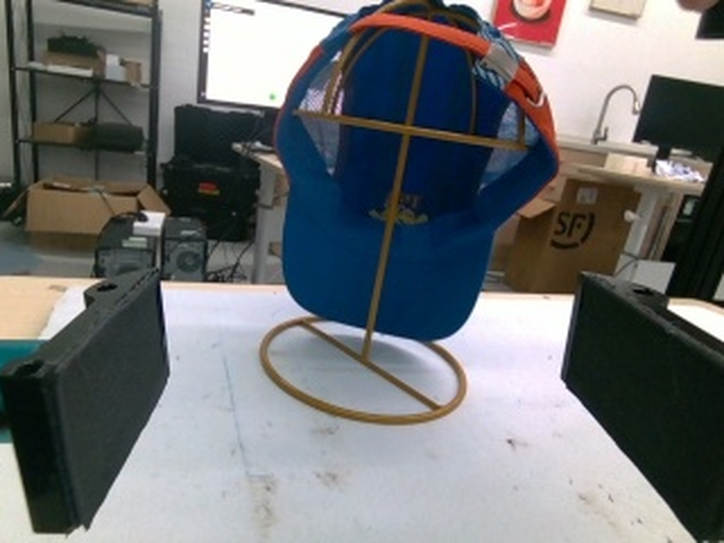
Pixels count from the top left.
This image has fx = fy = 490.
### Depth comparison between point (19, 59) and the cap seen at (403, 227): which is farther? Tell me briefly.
It would be point (19, 59).

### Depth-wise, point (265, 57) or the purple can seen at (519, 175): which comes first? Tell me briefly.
I don't see the purple can anywhere in the frame.

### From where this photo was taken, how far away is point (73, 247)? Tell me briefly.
I'd estimate 7.8ft.

